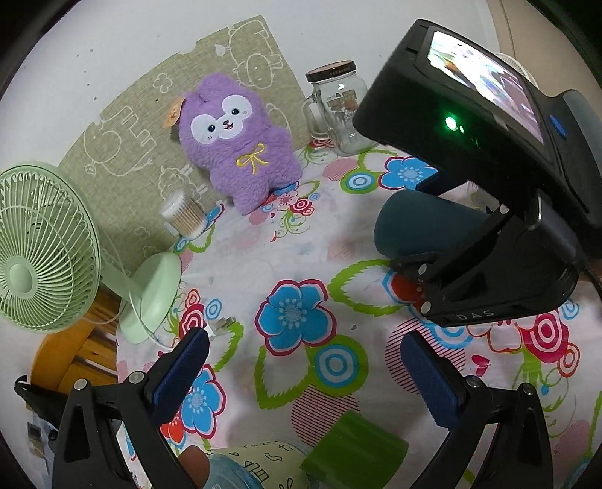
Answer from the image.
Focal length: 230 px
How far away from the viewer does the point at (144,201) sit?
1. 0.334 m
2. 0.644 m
1
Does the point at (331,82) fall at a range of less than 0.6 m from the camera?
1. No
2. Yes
2
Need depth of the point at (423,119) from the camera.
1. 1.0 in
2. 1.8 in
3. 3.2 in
2
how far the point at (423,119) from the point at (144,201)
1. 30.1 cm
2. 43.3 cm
2
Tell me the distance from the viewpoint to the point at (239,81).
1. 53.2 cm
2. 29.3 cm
2
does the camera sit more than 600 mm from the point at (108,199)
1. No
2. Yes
1
